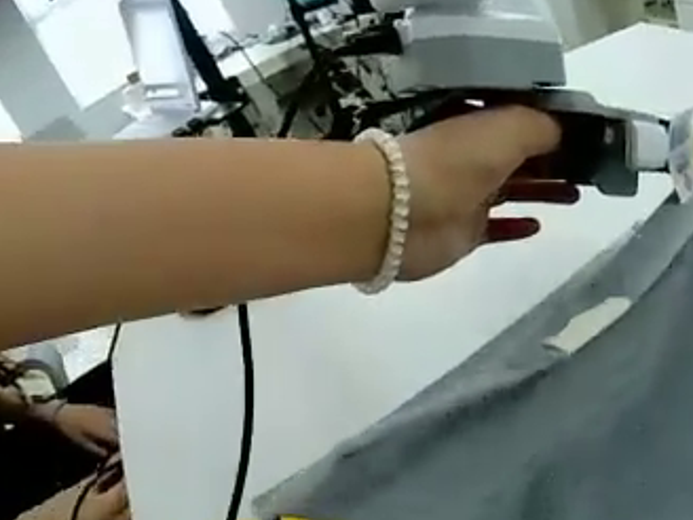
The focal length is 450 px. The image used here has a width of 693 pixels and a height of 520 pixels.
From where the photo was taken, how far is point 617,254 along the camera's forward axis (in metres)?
0.286

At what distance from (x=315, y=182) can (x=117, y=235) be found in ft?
0.210

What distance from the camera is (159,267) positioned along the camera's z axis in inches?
5.03

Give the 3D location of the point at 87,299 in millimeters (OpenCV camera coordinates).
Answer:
(-79, 10, 121)

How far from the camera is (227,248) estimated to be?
134 millimetres

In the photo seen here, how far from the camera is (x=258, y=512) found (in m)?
0.215

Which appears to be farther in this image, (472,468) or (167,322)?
(167,322)

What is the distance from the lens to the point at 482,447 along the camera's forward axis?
21.1 centimetres

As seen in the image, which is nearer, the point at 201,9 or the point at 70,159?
the point at 70,159

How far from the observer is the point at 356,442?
240mm

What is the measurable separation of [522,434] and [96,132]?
4.720 meters

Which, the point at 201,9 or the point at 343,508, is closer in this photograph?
the point at 343,508

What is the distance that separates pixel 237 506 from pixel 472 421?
0.463 ft

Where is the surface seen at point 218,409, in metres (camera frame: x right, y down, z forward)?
(-0.089, 0.105, 0.294)

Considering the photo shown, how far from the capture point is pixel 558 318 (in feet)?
0.861

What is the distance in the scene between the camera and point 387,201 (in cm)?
15.2

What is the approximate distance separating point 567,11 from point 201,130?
288.9 cm

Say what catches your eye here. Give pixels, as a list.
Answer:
- grey towel [656, 485]
